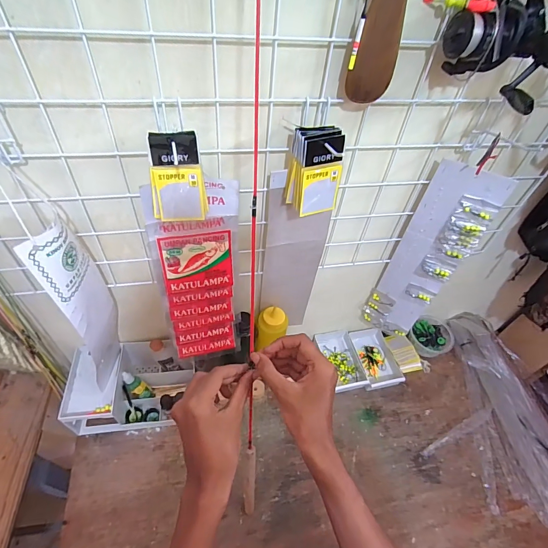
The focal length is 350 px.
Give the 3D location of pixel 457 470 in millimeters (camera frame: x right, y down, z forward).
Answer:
(364, 389, 687)

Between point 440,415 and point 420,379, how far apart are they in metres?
0.090

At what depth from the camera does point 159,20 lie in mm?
319

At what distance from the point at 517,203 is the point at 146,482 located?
0.828 meters

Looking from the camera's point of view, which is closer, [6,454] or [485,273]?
[6,454]

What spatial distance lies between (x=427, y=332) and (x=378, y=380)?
6.62 inches

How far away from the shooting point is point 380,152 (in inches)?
18.77

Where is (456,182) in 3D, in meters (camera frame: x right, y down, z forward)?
(0.258, -0.129, 0.491)

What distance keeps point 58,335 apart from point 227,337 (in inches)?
13.36

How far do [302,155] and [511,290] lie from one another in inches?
31.67

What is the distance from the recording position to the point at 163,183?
1.278 ft

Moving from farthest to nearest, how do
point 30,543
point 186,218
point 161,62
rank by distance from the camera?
point 30,543 > point 186,218 > point 161,62

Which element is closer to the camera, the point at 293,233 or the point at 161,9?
the point at 161,9

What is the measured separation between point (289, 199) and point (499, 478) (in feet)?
2.277

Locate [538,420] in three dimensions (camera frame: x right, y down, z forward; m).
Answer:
(0.542, 0.300, 0.712)

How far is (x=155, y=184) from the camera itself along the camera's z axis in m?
0.388

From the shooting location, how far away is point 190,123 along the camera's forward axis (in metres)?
0.401

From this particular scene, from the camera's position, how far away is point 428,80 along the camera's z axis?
1.358 ft

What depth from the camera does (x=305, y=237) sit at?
0.543 meters

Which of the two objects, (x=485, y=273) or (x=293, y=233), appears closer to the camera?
(x=293, y=233)

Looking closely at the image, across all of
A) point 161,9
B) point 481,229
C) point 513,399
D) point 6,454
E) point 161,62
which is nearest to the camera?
point 161,9

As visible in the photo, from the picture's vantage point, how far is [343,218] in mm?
542

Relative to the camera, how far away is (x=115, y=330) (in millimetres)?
644
